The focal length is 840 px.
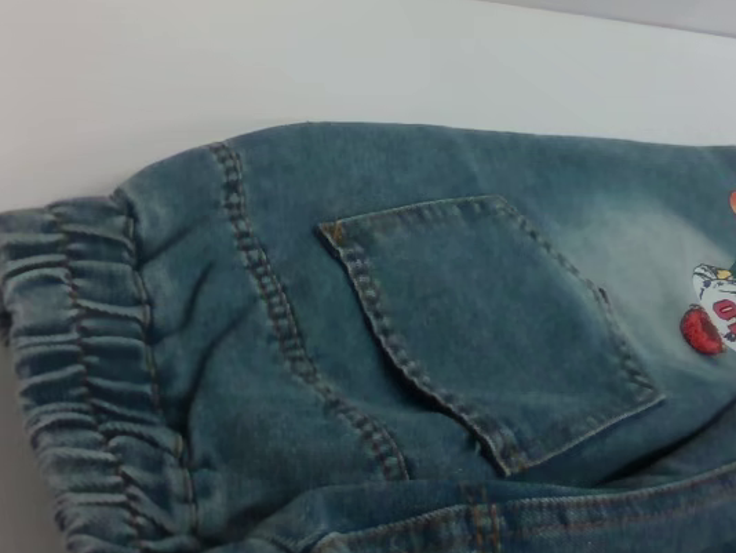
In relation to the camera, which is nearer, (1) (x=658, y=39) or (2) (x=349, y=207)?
(2) (x=349, y=207)

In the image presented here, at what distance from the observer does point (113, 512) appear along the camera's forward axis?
232 mm

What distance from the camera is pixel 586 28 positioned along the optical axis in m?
0.58

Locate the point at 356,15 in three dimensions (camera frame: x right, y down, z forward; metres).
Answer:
(-0.006, -0.138, 0.447)

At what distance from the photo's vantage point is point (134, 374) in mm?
253

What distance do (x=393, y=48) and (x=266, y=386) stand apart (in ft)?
0.78

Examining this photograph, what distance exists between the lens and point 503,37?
0.52 m

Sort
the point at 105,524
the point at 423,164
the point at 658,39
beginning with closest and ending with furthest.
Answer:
1. the point at 105,524
2. the point at 423,164
3. the point at 658,39

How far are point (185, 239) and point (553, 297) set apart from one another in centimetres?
17.9

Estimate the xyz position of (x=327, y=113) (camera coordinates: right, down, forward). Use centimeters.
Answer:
(-1.9, -7.6, 39.4)

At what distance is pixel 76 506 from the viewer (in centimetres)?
22.9

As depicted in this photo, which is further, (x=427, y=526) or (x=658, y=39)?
(x=658, y=39)

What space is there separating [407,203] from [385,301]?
58 mm

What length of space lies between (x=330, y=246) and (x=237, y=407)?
91 millimetres

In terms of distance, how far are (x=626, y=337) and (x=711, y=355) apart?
0.178 feet

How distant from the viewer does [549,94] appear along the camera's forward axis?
1.662 ft

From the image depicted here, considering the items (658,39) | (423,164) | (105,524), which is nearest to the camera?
(105,524)

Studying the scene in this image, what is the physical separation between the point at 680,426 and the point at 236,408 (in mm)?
193

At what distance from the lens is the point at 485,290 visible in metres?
0.36

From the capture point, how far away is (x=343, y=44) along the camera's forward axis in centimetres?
42.8

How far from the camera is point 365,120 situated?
40.6 centimetres

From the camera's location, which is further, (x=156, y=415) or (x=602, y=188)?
(x=602, y=188)

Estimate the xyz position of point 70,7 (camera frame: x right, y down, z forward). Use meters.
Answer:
(-0.122, -0.111, 0.345)
